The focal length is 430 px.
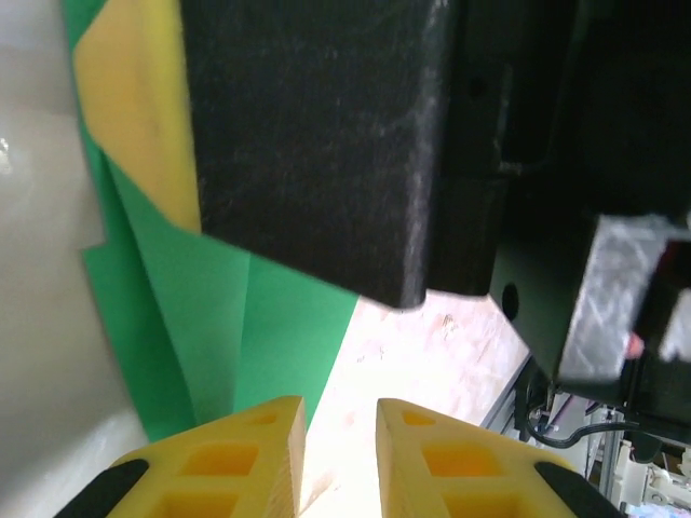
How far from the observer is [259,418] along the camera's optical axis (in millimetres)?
80

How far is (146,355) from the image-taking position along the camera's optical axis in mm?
100

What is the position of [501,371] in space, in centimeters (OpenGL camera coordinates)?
(12.3, -8.2, -32.0)

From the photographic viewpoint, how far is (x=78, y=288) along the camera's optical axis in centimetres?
8.8

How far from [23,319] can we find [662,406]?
1.398 feet

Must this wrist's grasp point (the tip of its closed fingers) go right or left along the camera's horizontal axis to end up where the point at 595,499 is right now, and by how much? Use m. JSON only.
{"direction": "right", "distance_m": 0.033}

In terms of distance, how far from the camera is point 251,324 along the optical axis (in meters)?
0.125

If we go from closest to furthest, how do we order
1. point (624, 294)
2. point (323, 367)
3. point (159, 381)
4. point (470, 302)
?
point (624, 294) < point (159, 381) < point (323, 367) < point (470, 302)

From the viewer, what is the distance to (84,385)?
0.091 meters

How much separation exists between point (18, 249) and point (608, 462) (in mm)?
1434

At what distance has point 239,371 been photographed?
0.123 metres

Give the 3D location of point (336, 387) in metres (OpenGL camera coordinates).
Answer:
(-0.001, -0.048, -0.162)

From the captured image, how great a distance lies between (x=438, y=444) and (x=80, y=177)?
0.085 metres

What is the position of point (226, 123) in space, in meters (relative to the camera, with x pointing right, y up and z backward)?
(-0.014, 0.017, -0.052)

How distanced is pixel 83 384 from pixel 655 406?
41.3 cm

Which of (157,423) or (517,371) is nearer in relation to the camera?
(157,423)

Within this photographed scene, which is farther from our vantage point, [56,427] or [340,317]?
[340,317]

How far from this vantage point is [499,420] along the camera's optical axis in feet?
1.102

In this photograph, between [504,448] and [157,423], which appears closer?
[504,448]

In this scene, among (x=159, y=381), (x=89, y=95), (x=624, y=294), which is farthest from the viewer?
(x=159, y=381)

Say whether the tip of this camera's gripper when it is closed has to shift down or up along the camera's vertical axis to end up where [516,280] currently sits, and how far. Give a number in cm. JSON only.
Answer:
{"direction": "up", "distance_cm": 3.2}

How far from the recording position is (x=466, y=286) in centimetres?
6.4

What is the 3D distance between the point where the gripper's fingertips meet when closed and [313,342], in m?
0.053

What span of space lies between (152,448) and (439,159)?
0.205ft

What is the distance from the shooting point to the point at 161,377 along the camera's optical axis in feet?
0.342

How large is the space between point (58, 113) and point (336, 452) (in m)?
0.146

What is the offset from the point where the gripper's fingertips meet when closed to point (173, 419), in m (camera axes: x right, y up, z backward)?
(-0.043, -0.006, -0.014)
